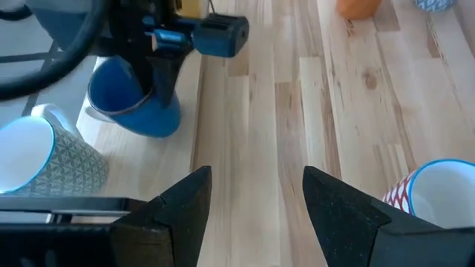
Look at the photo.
remaining TCP advance to the grey-patterned white mug at (44, 160): 12.0cm
the blue mug at (137, 104) gripper-relative location: Left by 11.8cm / up by 0.0cm / forward by 15.3cm
L/R of the grey-patterned white mug at (44, 160) w.r.t. gripper: Left
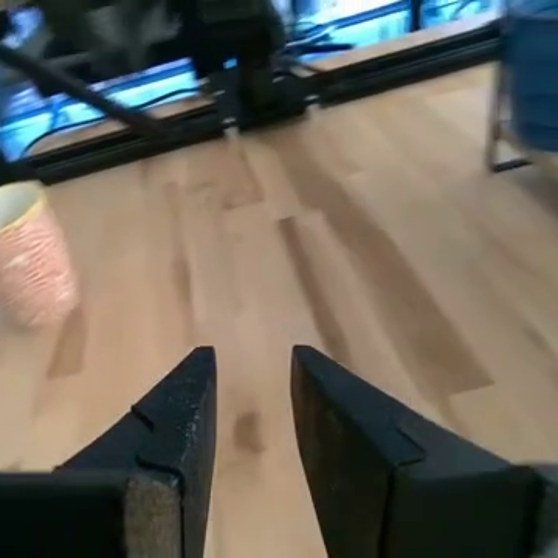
remaining TCP advance to the cream mug: 27.5cm
L/R of the cream mug w.r.t. gripper: Left
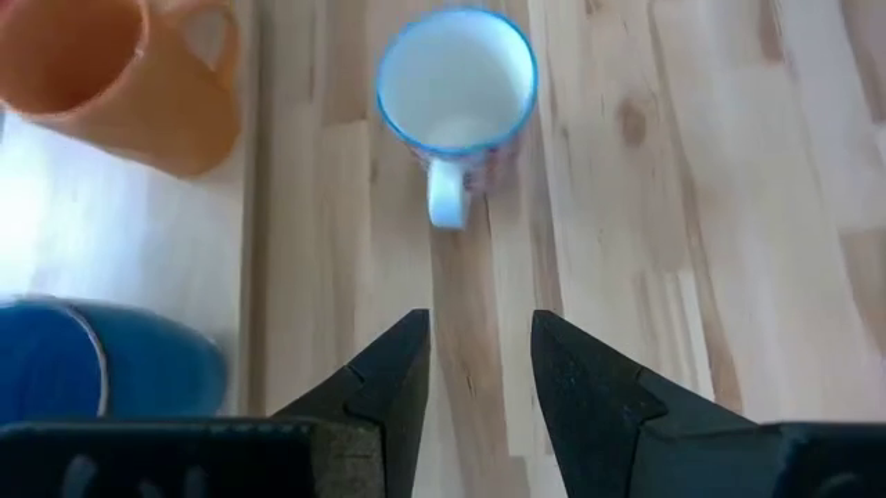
remaining TCP advance to the white mug: 18.4cm
